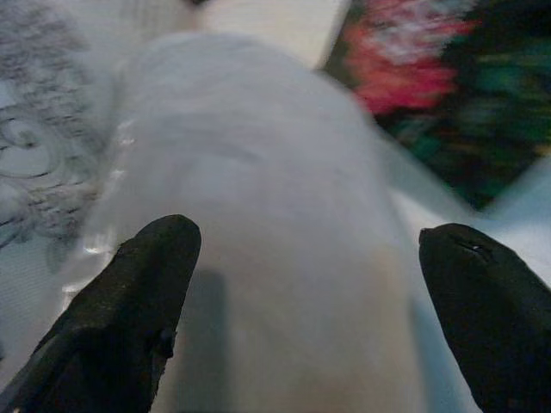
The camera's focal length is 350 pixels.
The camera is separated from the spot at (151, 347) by 0.07 m.
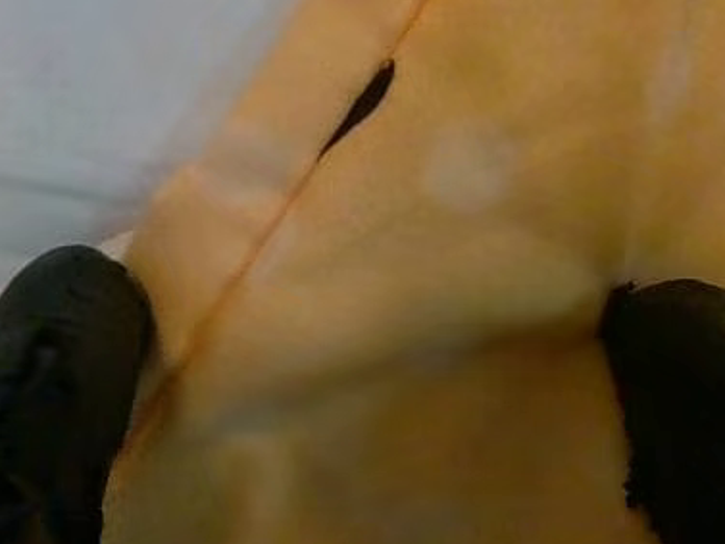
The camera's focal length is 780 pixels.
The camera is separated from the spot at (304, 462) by 0.11 m.
